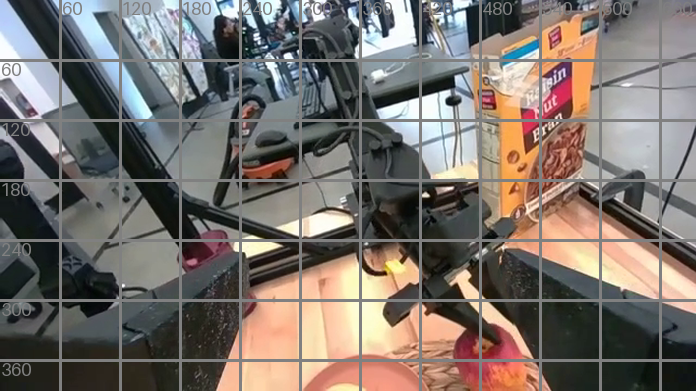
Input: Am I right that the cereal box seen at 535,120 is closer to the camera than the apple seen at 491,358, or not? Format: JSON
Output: {"answer": false}
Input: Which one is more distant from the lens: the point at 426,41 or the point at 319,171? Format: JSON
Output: {"answer": "point at 319,171"}
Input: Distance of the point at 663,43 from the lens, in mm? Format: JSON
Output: {"answer_mm": 3524}
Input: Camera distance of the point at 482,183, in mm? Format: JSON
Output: {"answer_mm": 590}
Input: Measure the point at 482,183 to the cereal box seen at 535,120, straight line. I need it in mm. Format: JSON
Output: {"answer_mm": 126}
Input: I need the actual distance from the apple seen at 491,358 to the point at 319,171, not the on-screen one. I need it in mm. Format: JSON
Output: {"answer_mm": 2774}
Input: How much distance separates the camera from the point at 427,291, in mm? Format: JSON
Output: {"answer_mm": 361}
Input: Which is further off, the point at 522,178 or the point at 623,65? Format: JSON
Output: {"answer": "point at 623,65"}
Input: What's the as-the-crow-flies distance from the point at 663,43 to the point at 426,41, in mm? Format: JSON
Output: {"answer_mm": 3694}
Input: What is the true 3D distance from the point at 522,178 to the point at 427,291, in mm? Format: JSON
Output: {"answer_mm": 316}
